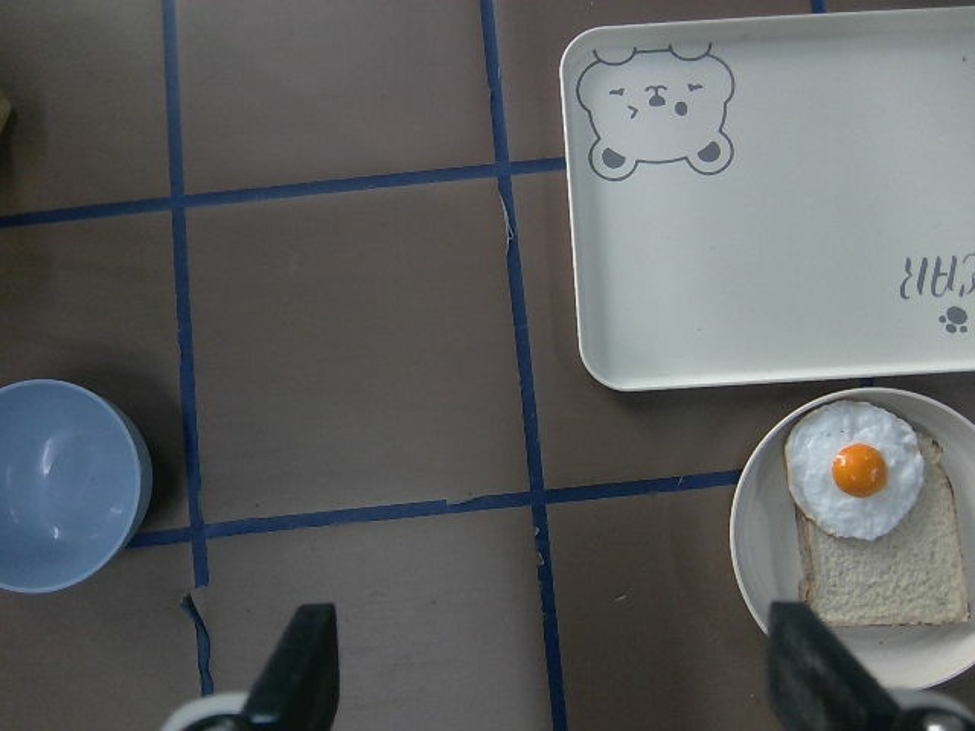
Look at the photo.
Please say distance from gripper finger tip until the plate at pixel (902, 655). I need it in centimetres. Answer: 43.0
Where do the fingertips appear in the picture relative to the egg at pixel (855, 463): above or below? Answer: below
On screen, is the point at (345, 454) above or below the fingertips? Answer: above
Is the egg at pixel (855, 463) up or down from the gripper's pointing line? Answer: down
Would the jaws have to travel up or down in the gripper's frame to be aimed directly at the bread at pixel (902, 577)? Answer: down
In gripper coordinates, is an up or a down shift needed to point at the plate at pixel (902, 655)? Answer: down
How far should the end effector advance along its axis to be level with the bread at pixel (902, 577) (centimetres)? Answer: 29.7
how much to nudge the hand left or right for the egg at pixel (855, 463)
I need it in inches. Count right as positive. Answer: 8.8
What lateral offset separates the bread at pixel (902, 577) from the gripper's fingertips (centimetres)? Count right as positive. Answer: 26.1
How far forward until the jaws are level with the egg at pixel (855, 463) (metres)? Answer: 0.295
